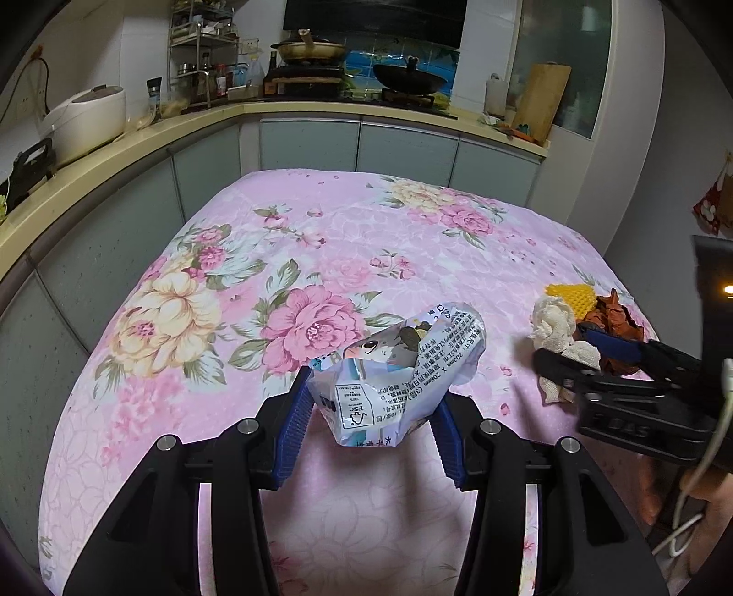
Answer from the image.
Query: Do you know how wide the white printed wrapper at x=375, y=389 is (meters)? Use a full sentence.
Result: The width of the white printed wrapper at x=375, y=389 is 0.036 m.
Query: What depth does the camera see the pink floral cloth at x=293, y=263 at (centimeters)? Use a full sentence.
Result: The distance from the camera to the pink floral cloth at x=293, y=263 is 24.4 cm.
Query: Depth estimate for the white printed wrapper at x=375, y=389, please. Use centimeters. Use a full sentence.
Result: The range from the camera to the white printed wrapper at x=375, y=389 is 9.0 cm.
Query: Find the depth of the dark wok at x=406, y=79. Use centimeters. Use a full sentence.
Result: The dark wok at x=406, y=79 is at a depth of 83.5 cm.
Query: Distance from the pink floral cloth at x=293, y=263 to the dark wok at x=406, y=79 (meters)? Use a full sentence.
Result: The real-world distance between the dark wok at x=406, y=79 and the pink floral cloth at x=293, y=263 is approximately 1.049 m.
